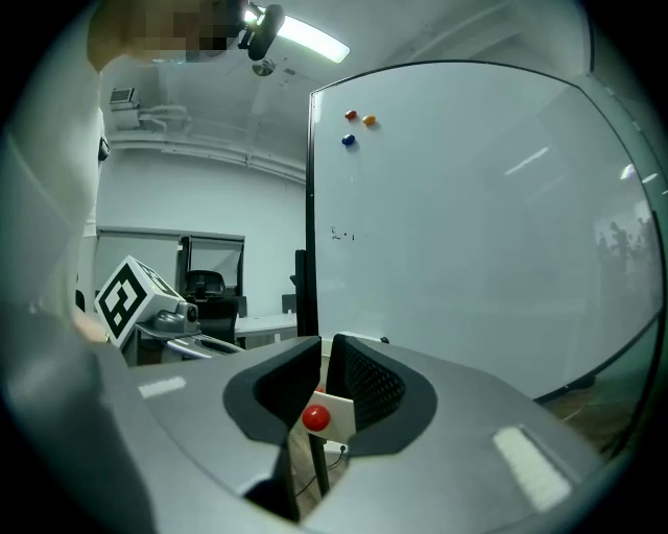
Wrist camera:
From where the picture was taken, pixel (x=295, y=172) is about 2.169 meters away.
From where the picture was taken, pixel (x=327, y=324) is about 0.263 meters away.
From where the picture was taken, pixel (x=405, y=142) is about 0.246 meters away.
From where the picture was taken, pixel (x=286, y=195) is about 2.349 meters away.
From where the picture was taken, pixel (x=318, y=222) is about 0.297 meters away.
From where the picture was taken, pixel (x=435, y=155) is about 0.222 meters away.
